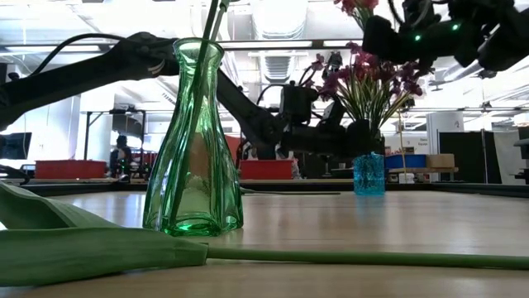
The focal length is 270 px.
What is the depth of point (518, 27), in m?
0.372
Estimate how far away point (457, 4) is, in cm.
43.0
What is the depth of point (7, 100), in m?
0.386
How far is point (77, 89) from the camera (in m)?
0.434
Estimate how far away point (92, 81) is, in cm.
43.1
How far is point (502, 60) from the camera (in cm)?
39.4
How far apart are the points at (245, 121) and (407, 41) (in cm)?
32.1
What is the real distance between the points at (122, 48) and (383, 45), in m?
0.440
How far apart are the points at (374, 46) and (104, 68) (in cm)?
45.5
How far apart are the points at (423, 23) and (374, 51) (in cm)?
8.8
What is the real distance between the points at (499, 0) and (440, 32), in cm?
9.3
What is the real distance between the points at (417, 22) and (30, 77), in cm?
62.4
